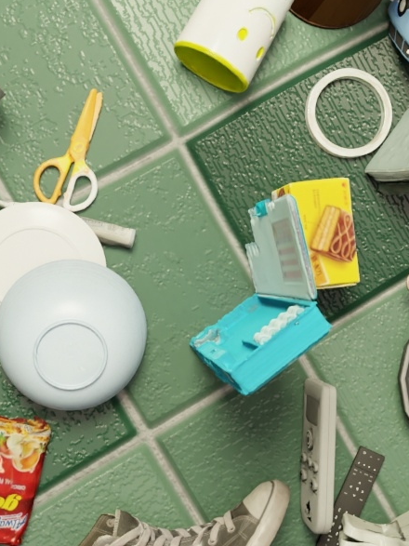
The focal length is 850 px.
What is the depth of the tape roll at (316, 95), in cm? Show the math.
Edge pixels: (348, 67), (348, 158)
True span across the view ≈ 9.7 cm
Span in the image = 158 - 67 = 91 px
Depth = focal length · true span / span in the image = 850 · 9.7 / 91 = 90.6 cm
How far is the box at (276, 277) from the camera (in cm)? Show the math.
Edge pixels: (296, 202), (217, 377)
True span across the view ≈ 17.6 cm
Span in the image = √((296 - 217)² + (377 - 202)²) = 192 px
Depth = focal length · true span / span in the image = 850 · 17.6 / 192 = 77.9 cm
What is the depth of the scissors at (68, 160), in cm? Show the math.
Edge pixels: (90, 90), (81, 210)
True span across the view ≈ 12.1 cm
Span in the image = √((90 - 81)² + (210 - 90)²) = 120 px
Depth = focal length · true span / span in the image = 850 · 12.1 / 120 = 85.7 cm
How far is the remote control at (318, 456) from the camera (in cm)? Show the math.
Edge pixels: (320, 380), (315, 533)
True span across the view ≈ 15.7 cm
Span in the image = √((320 - 315)² + (533 - 380)²) = 153 px
Depth = focal length · true span / span in the image = 850 · 15.7 / 153 = 87.2 cm
